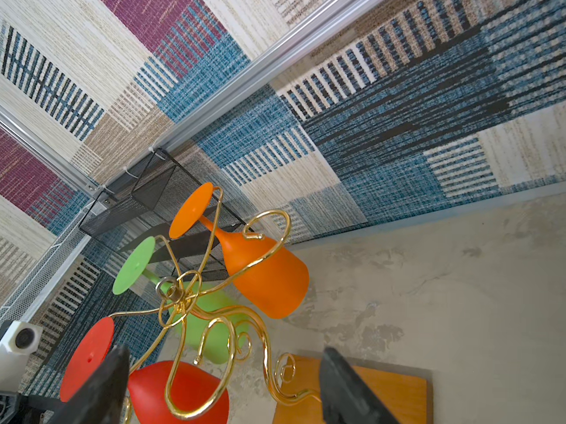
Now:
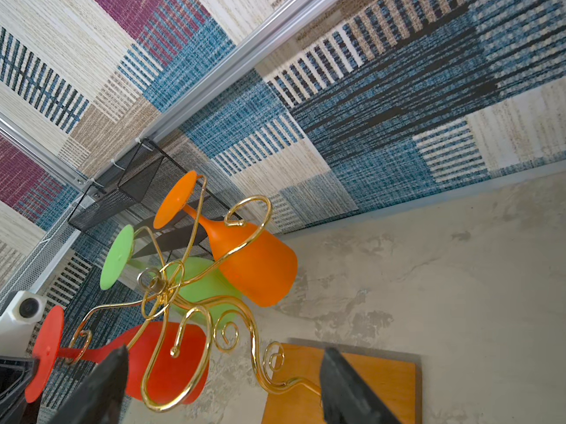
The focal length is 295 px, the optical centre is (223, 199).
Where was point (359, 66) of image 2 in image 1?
[372, 82]
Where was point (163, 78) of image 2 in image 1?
[178, 90]
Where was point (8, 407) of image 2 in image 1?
moved
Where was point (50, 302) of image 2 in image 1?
[59, 307]
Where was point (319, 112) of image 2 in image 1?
[330, 126]
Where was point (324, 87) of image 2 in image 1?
[336, 101]
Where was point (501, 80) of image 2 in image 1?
[512, 99]
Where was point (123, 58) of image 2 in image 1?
[140, 70]
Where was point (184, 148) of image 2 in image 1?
[196, 158]
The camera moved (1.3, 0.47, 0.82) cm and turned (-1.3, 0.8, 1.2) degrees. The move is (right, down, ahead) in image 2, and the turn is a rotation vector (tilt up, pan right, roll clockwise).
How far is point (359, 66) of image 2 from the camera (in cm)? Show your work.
Match in image 1: (372, 82)
Lens distortion: small, but non-square pixels can throw off triangulation
Depth by eye ≈ 42.8 cm
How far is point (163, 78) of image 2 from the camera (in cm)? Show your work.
Match in image 1: (178, 90)
Lens distortion: small, but non-square pixels can throw off triangulation
Depth by eye ≈ 53.9 cm
